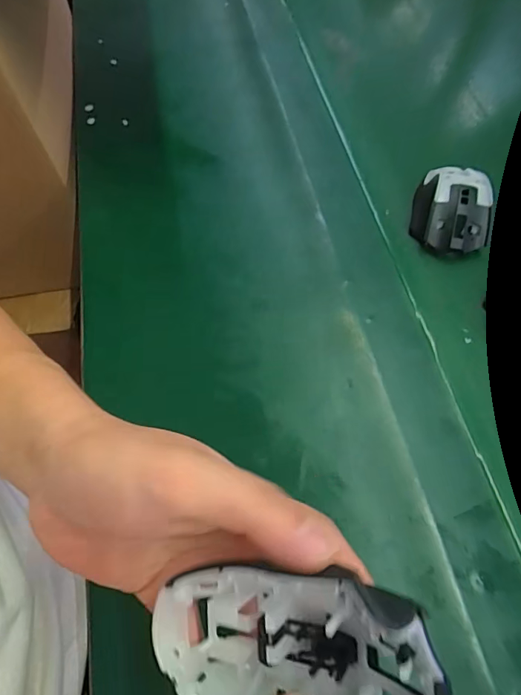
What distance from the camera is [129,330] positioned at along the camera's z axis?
41.7 cm

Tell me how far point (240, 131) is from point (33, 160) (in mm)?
229

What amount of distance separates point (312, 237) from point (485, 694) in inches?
14.54

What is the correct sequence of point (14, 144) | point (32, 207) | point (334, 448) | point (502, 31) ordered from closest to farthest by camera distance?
point (334, 448) → point (14, 144) → point (32, 207) → point (502, 31)

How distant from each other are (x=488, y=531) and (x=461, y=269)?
228 mm

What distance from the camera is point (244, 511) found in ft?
0.537

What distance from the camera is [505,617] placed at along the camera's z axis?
0.944ft

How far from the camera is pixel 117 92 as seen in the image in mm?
575

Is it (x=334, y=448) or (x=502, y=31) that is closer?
(x=334, y=448)

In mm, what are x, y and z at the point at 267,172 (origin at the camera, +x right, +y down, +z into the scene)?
(8, -189, 483)

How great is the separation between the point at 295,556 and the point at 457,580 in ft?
0.651

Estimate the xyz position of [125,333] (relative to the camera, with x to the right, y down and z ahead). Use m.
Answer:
(-0.127, -0.013, 0.416)

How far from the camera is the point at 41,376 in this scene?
0.750 ft

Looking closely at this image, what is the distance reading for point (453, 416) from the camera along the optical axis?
349 mm

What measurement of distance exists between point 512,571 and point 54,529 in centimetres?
28.8

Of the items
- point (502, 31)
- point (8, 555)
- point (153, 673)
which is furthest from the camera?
point (502, 31)

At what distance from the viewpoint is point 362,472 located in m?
0.340

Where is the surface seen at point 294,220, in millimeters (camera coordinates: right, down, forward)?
(34, -127, 446)

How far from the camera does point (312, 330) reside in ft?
1.285

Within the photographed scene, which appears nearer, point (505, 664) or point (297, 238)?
point (505, 664)

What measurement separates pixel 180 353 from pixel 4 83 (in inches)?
11.57

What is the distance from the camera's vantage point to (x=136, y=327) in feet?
1.368

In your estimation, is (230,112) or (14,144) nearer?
(14,144)
